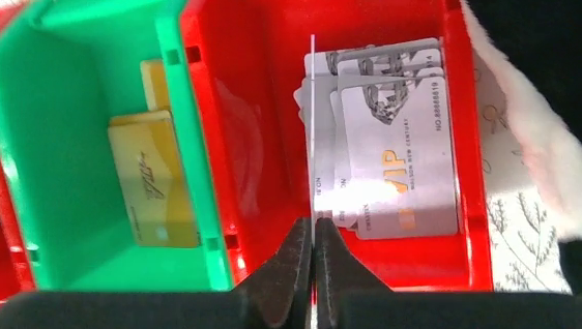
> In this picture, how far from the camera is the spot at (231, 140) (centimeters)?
21.4 centimeters
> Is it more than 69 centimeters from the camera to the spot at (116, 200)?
no
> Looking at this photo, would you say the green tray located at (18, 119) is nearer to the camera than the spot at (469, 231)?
no
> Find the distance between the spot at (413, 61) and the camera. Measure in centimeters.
22.6 centimeters
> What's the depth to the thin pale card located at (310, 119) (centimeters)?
24.7 centimeters
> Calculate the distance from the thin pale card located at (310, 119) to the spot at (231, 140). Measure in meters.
0.053 meters
